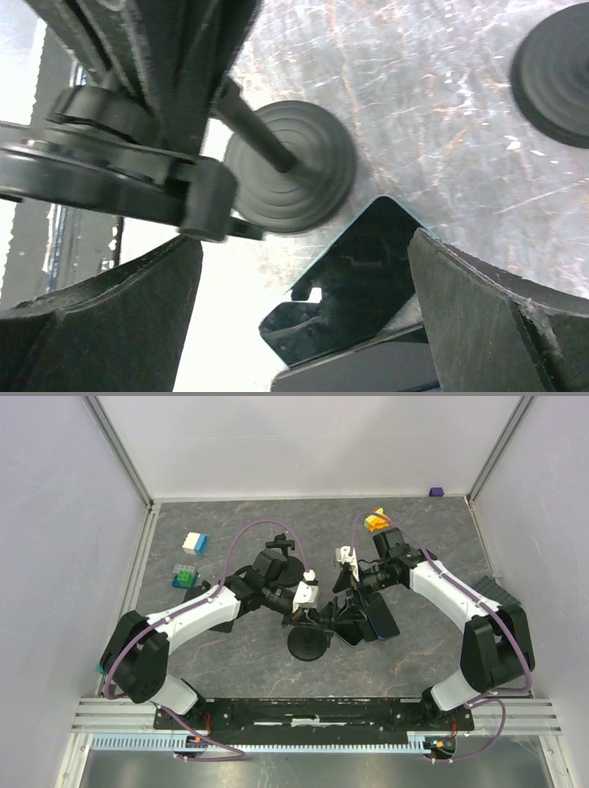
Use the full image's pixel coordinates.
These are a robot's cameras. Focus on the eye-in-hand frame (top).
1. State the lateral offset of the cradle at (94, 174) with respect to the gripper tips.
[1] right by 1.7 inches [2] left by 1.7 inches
[2] left by 1.7 inches
